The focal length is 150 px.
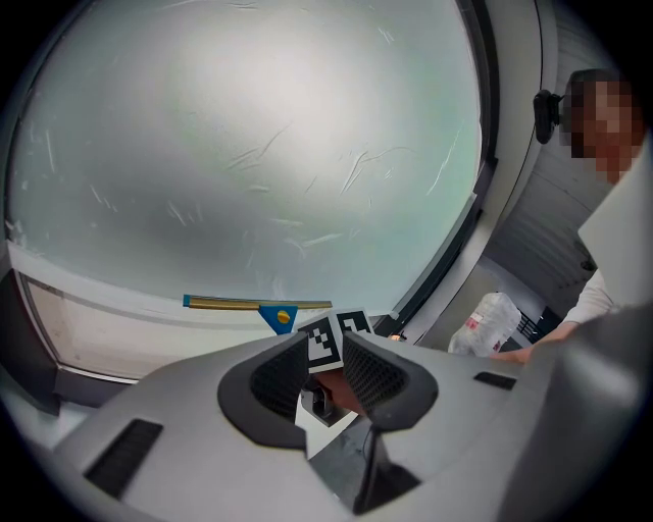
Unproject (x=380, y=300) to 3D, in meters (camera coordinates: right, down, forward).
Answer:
(0.287, 0.212, 0.754)

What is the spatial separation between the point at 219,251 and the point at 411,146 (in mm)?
443

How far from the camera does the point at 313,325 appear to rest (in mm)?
182

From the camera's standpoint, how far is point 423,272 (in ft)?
3.49

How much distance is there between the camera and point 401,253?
1.892 ft

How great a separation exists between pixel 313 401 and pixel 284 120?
1.247 ft

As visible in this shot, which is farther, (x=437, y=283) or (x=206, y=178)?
(x=437, y=283)

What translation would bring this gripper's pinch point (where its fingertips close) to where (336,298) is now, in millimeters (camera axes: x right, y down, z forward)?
(28, 65, 347)

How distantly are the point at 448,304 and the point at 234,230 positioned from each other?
2.27 meters

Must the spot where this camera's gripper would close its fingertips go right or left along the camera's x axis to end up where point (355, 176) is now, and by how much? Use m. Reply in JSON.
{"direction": "right", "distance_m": 0.048}

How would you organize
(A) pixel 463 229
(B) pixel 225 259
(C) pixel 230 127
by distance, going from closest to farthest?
(C) pixel 230 127 < (B) pixel 225 259 < (A) pixel 463 229

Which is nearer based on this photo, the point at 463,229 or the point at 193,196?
the point at 193,196

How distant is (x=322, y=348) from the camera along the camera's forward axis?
6.53 inches

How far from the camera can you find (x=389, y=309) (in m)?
1.05

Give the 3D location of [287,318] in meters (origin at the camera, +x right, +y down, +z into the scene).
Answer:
(-0.075, 0.121, 0.299)

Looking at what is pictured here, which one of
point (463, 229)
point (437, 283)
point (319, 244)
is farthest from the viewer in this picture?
point (437, 283)

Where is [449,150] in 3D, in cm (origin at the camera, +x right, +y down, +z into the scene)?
(45.3, -39.5, 39.7)

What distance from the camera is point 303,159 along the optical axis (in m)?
0.19

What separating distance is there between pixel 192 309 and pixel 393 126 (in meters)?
0.49

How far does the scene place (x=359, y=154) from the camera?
9.04 inches

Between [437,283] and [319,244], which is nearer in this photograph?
[319,244]

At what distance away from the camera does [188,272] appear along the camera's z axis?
0.18 meters

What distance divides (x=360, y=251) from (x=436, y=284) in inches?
75.18

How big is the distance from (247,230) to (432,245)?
99.9cm

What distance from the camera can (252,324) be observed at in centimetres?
30.6

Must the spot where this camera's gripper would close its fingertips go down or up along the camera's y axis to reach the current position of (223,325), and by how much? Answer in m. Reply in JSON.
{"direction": "down", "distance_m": 0.080}

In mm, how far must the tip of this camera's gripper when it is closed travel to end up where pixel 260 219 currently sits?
173
